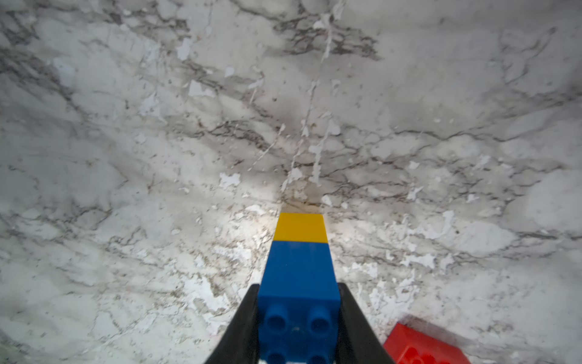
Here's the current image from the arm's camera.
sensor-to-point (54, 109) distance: 14.0 cm
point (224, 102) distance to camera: 13.8 cm
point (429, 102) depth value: 13.7 cm
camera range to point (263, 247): 15.9 cm
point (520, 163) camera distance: 14.5 cm
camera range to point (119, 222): 15.6 cm
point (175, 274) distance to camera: 16.5 cm
